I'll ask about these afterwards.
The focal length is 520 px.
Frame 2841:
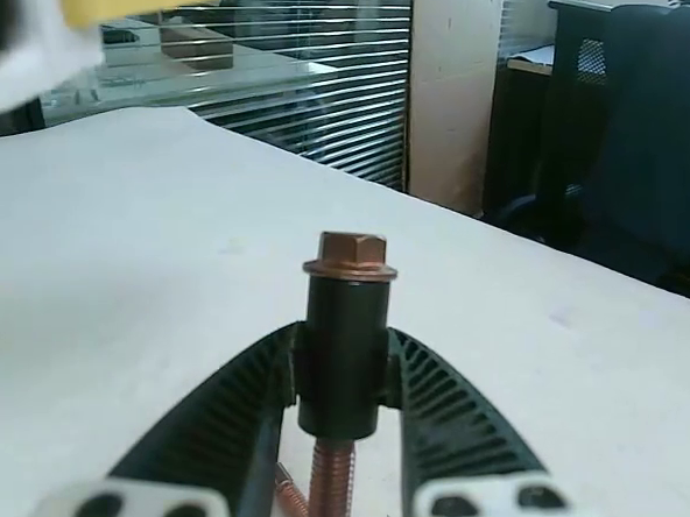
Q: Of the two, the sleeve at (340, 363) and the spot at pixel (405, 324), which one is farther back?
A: the spot at pixel (405, 324)
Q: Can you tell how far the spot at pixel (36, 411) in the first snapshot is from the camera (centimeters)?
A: 27.7 centimetres
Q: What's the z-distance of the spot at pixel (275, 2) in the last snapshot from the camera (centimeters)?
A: 101.3 centimetres
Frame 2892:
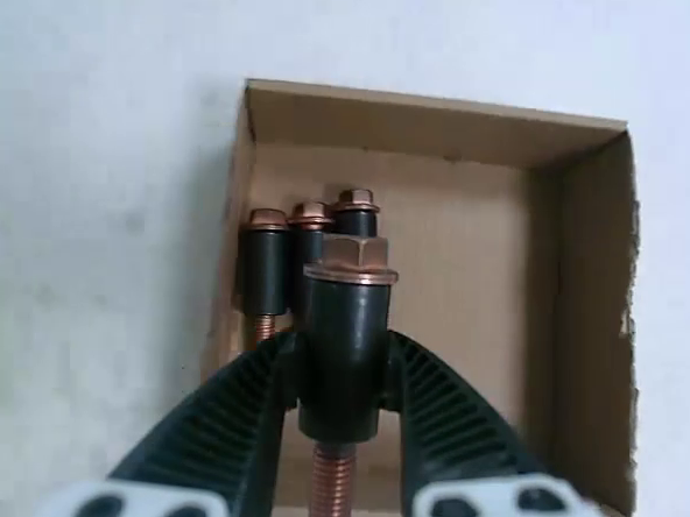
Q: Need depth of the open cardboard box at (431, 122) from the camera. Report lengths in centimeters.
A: 20.7 centimetres
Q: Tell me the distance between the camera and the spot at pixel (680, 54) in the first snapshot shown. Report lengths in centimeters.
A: 44.4 centimetres
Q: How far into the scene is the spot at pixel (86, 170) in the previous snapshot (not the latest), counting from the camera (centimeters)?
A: 59.3 centimetres
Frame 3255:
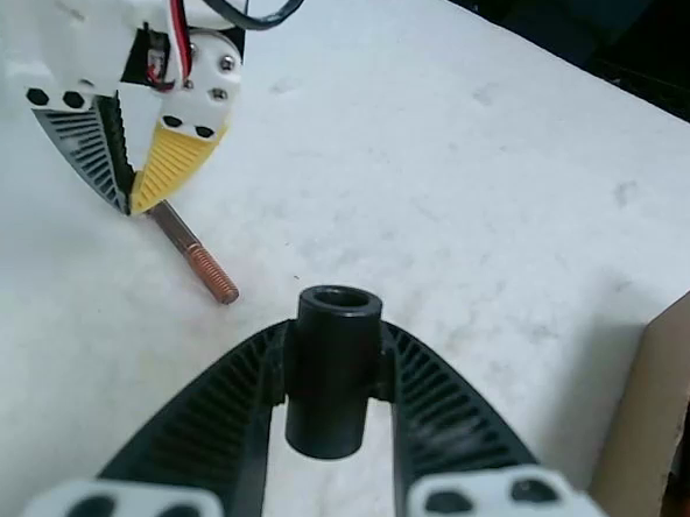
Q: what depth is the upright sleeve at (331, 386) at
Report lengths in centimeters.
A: 12.1 centimetres
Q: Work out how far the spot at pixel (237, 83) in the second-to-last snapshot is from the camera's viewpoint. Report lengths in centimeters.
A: 23.8 centimetres
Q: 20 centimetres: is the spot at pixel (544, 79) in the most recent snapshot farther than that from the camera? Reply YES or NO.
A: YES
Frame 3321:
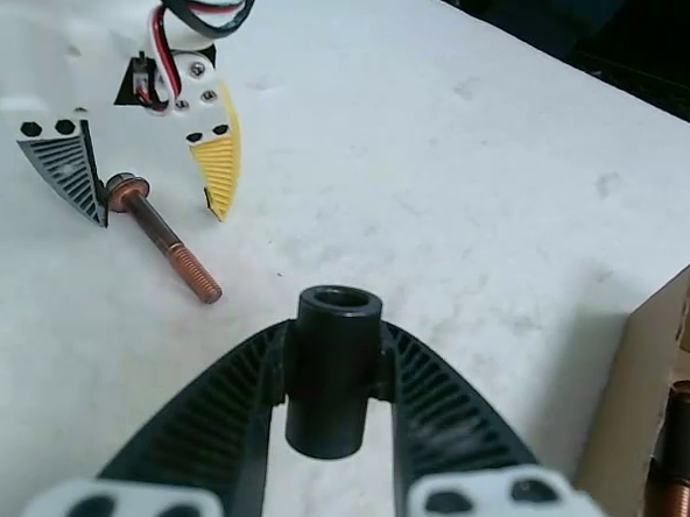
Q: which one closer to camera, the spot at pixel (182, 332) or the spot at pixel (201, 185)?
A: the spot at pixel (182, 332)
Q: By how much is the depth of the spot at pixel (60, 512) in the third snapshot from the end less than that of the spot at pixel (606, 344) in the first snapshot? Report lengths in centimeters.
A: 29.2 centimetres
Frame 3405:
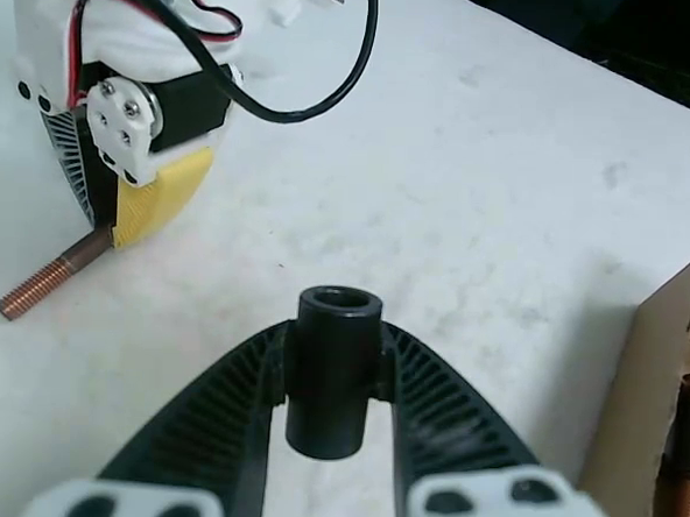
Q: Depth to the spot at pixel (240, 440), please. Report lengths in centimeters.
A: 9.2 centimetres
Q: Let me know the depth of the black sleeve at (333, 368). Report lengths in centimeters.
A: 12.0 centimetres
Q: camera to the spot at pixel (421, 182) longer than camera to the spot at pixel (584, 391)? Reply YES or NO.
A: YES
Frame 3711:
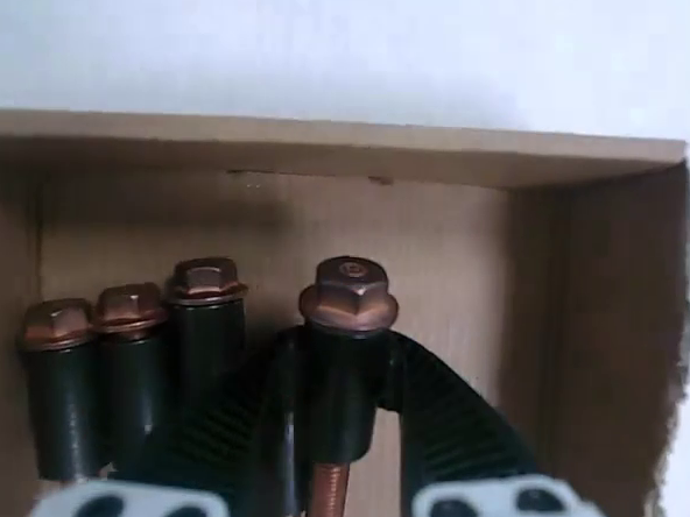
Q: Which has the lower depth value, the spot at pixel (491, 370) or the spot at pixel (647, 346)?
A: the spot at pixel (647, 346)
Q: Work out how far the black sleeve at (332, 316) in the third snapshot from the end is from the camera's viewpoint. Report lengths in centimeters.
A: 12.1 centimetres
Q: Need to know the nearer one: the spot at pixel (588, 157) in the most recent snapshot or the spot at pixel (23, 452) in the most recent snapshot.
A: the spot at pixel (588, 157) in the most recent snapshot
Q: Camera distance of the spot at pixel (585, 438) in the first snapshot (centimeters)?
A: 28.3 centimetres
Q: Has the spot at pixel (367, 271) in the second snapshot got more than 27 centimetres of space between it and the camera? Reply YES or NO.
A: NO
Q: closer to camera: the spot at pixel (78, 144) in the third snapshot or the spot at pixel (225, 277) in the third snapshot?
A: the spot at pixel (78, 144) in the third snapshot
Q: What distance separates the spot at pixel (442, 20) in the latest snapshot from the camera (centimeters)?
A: 15.1 centimetres
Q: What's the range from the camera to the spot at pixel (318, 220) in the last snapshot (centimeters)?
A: 15.3 centimetres
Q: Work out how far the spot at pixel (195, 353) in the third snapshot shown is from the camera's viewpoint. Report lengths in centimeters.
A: 21.6 centimetres
